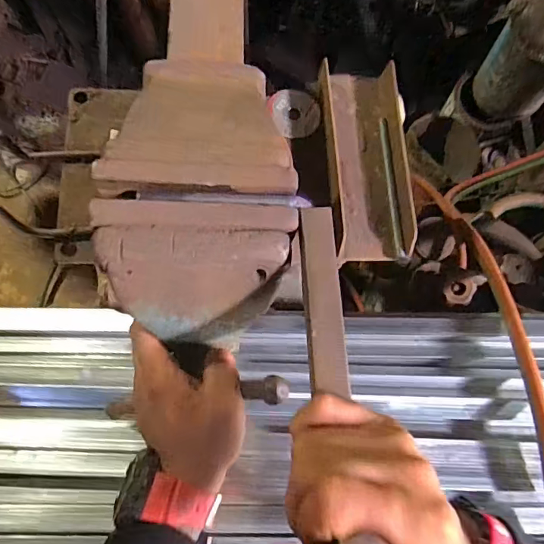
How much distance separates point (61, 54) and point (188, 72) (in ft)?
3.940

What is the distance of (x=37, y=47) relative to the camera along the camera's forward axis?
4.432ft

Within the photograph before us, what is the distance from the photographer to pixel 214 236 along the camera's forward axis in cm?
28.9

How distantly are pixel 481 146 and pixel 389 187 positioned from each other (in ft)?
2.373

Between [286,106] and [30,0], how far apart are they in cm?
113.4

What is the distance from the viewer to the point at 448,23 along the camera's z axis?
108.5 cm

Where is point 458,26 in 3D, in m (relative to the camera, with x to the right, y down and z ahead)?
(0.424, -0.559, 1.079)

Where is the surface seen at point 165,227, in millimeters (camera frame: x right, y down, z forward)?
(-65, -27, 287)

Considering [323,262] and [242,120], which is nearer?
[323,262]

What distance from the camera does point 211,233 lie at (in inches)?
11.39

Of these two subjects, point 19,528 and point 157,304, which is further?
point 19,528

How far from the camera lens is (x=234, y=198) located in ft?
0.977

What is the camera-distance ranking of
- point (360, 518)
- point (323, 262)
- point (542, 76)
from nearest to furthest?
1. point (360, 518)
2. point (323, 262)
3. point (542, 76)

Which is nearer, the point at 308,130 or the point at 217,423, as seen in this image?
the point at 217,423

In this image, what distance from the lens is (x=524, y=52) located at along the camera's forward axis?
3.122 ft

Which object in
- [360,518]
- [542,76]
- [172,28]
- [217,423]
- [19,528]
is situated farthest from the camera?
[542,76]

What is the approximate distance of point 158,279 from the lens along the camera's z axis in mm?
295

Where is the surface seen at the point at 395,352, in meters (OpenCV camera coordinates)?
(0.151, 0.099, 0.580)

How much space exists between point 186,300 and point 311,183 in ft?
0.916

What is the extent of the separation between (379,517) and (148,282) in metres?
0.185

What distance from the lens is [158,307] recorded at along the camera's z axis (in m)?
0.308

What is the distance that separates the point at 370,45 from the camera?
4.116 feet

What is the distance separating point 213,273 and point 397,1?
1170 millimetres
